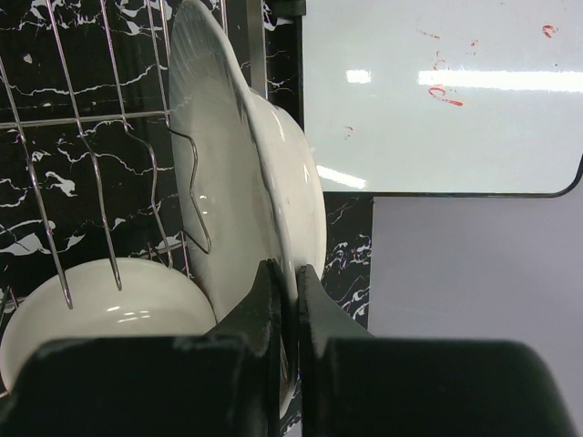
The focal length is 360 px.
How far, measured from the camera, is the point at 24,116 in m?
0.23

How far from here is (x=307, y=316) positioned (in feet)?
0.28

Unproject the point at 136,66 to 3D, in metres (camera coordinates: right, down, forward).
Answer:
(-0.120, -0.118, 0.267)

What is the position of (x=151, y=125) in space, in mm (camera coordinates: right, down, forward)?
(-116, -79, 287)

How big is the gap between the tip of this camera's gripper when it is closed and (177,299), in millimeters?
146

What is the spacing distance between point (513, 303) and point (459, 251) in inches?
3.65

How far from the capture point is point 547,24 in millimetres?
319

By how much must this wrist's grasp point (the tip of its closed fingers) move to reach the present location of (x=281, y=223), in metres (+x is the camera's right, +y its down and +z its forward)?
(-0.003, -0.019, -0.040)

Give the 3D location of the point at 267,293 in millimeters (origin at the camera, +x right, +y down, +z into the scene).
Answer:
(-8, 21, 103)

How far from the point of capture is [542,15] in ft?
1.04

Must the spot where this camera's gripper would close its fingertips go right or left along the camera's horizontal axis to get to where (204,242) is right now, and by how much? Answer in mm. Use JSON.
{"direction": "left", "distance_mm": 57}

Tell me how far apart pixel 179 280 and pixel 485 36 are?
13.69 inches

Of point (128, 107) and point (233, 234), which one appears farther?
point (128, 107)

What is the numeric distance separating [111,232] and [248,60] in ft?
0.65

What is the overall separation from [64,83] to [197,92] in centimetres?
12.2

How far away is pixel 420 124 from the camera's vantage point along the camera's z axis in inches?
14.51

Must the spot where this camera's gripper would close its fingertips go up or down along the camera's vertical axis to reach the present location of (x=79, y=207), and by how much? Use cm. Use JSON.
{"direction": "up", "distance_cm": 3.1}

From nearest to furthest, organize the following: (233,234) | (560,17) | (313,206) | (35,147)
(313,206), (233,234), (35,147), (560,17)

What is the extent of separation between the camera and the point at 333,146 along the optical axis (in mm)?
389

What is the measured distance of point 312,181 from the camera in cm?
16.9

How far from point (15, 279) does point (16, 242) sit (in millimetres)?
27

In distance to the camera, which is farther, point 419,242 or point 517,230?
point 419,242

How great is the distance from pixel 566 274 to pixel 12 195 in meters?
0.54

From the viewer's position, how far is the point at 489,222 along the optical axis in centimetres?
45.7

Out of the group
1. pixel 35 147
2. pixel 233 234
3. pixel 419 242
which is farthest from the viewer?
pixel 419 242

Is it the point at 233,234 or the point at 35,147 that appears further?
the point at 35,147

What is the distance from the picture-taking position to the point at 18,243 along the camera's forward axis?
0.788 feet
